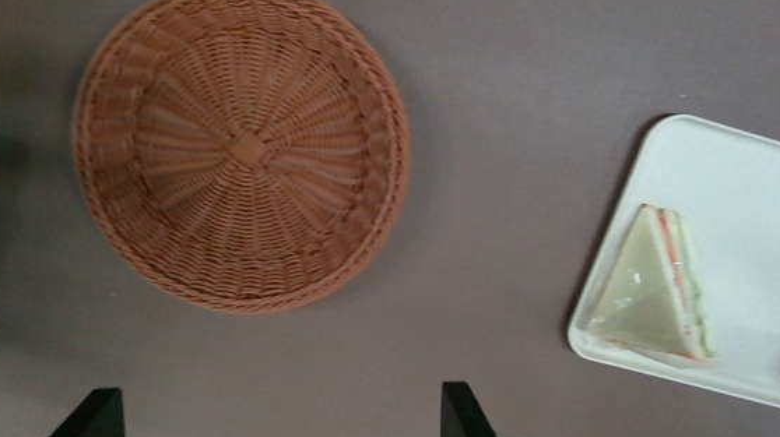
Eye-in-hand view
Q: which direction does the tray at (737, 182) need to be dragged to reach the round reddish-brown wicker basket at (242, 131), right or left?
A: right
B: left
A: B: left
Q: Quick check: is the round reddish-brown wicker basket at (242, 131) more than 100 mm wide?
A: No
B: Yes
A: B: Yes
